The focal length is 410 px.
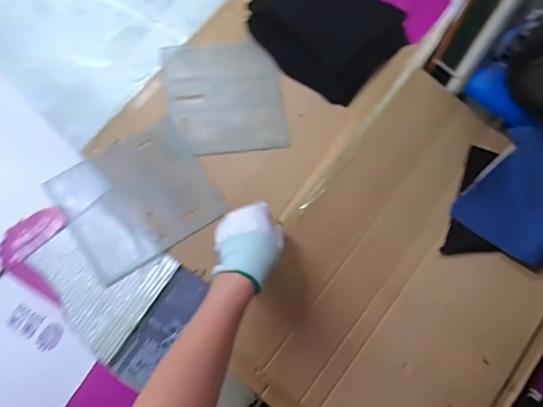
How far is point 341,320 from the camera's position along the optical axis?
577mm

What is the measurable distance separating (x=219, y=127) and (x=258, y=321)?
31.6 centimetres

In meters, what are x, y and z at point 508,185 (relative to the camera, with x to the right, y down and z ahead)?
(0.364, -0.025, 0.651)

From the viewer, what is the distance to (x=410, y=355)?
0.552 meters

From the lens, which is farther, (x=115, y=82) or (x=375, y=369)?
(x=115, y=82)

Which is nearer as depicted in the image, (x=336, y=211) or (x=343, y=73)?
(x=336, y=211)

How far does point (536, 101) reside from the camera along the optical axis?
0.932m

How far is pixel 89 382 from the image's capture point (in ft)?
1.708

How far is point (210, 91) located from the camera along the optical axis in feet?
2.277

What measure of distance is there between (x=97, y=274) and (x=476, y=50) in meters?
0.656

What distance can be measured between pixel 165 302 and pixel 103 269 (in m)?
0.101

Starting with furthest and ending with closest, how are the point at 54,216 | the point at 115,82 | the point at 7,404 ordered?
the point at 115,82, the point at 54,216, the point at 7,404

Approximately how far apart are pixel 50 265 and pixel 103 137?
0.708ft

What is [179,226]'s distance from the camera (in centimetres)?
61.4

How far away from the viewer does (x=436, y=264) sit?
0.608 metres

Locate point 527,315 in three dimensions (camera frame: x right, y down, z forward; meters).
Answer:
(0.350, 0.156, 0.559)

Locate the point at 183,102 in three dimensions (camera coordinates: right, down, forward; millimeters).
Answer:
(-143, -160, 687)

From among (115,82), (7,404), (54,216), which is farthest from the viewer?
(115,82)

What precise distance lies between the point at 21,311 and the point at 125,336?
151 millimetres

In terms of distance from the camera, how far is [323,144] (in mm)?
687

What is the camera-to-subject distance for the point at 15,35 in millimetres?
753

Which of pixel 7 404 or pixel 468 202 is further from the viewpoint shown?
pixel 468 202

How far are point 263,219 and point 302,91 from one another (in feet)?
1.122
